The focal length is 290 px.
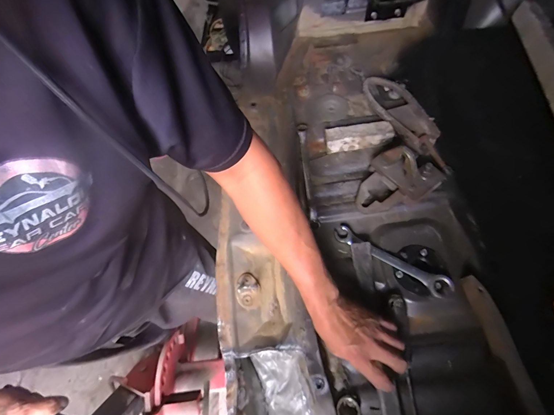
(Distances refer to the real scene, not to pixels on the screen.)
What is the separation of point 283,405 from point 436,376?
258 millimetres

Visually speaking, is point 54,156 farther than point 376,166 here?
No

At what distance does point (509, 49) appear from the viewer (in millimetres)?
571

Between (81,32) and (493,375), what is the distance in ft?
2.019

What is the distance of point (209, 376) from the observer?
2.911 feet

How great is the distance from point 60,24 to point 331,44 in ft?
2.538

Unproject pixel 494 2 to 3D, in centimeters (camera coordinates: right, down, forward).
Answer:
(47.3, -44.6, 61.2)

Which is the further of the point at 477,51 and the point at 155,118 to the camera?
the point at 477,51

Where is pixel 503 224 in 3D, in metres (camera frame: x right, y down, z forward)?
(0.397, 0.030, 0.493)

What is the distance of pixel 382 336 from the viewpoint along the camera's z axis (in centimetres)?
41.0

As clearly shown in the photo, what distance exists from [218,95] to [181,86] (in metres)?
0.040

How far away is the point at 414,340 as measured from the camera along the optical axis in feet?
1.520

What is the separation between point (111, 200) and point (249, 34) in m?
0.592

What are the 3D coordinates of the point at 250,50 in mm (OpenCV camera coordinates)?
(-63, -382, 694)

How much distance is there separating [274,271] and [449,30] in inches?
26.27

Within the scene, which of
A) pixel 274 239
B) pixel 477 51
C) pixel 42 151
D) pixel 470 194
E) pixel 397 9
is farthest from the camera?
pixel 397 9

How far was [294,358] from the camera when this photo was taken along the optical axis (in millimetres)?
501

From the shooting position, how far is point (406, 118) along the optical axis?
0.650 metres

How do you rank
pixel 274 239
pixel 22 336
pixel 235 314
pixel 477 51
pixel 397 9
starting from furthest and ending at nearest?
pixel 397 9 > pixel 477 51 > pixel 235 314 > pixel 274 239 > pixel 22 336

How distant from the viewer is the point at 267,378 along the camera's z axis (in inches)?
20.15

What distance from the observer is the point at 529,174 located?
462 mm

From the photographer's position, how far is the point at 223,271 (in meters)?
0.523
